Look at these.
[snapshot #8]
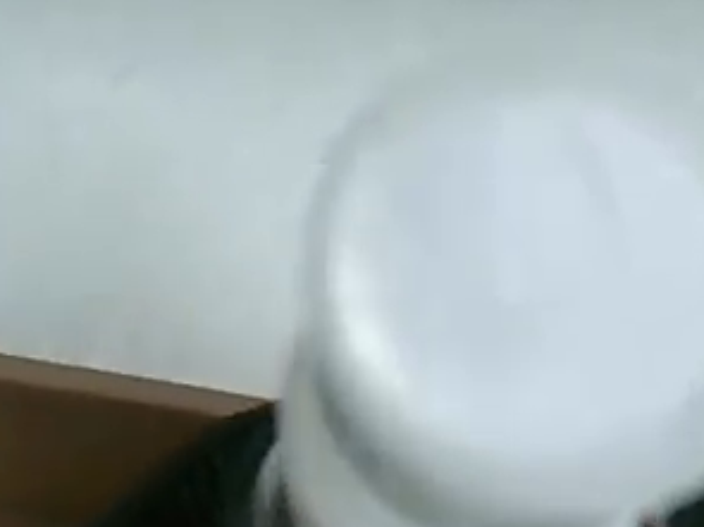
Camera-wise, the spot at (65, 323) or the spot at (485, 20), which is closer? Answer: the spot at (65, 323)
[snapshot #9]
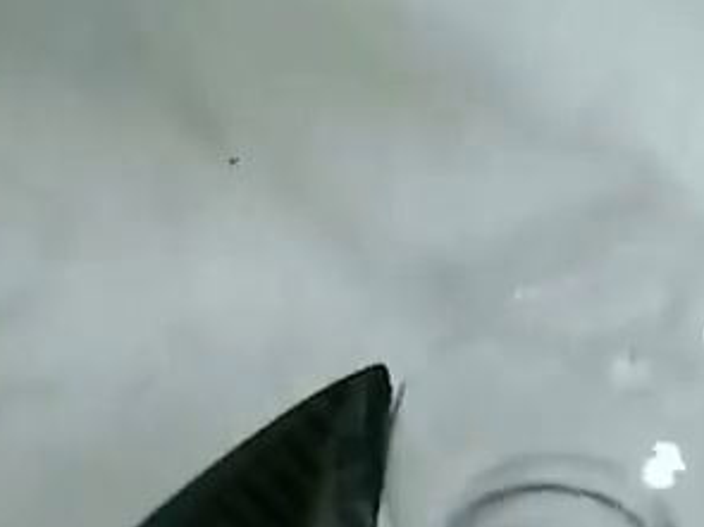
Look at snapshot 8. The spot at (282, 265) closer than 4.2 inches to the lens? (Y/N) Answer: N
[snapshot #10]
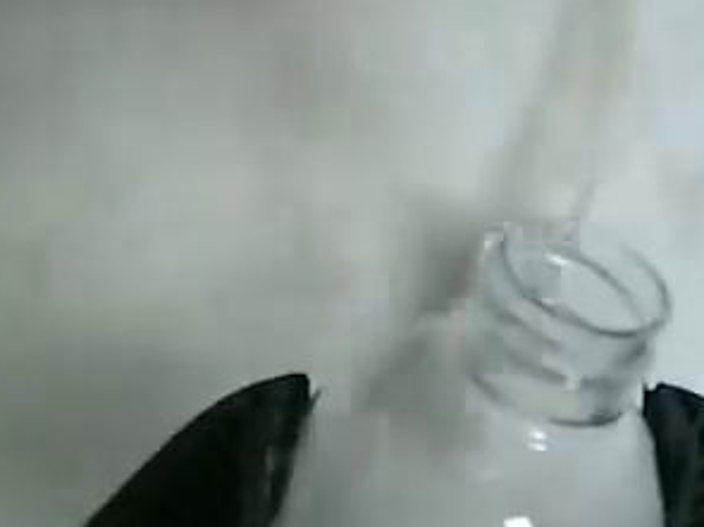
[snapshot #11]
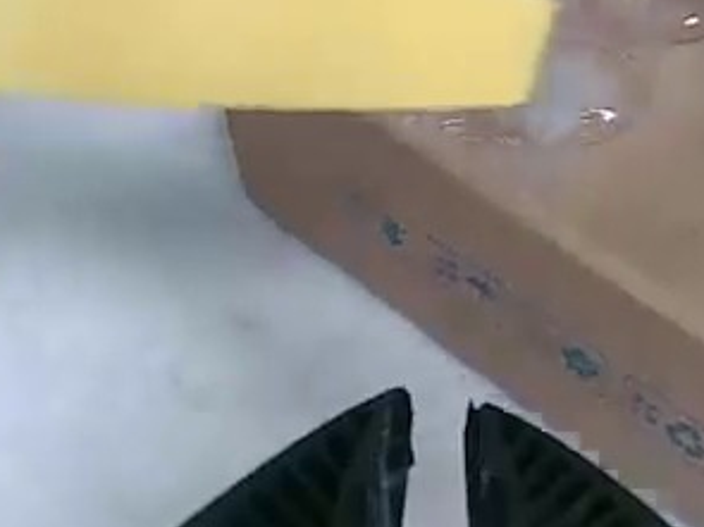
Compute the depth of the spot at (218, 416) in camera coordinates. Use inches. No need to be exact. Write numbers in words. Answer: nine inches
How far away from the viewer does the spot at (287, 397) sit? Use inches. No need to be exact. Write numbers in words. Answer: nine inches
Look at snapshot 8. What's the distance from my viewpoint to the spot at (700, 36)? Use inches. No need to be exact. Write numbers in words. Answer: ten inches
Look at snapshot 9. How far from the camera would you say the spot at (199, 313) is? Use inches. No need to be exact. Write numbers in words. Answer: eight inches
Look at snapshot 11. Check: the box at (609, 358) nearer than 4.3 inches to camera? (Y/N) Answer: N
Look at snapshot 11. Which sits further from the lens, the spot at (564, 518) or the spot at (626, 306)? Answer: the spot at (626, 306)
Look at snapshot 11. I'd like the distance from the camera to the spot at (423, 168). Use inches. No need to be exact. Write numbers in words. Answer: seven inches
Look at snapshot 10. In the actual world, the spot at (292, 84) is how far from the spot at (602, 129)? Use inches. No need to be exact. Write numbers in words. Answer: two inches
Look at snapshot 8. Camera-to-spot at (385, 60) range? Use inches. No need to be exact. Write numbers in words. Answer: ten inches
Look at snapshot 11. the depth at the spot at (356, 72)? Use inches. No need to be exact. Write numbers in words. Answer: four inches
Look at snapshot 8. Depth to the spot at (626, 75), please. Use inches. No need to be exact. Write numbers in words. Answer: ten inches
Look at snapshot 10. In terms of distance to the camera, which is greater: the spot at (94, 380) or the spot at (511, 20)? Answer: the spot at (94, 380)
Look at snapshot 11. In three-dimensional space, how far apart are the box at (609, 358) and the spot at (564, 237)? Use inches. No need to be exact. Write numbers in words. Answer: one inch
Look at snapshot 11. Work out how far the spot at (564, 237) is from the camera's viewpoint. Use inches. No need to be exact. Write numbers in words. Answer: six inches
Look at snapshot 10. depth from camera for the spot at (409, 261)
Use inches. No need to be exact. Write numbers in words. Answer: seven inches
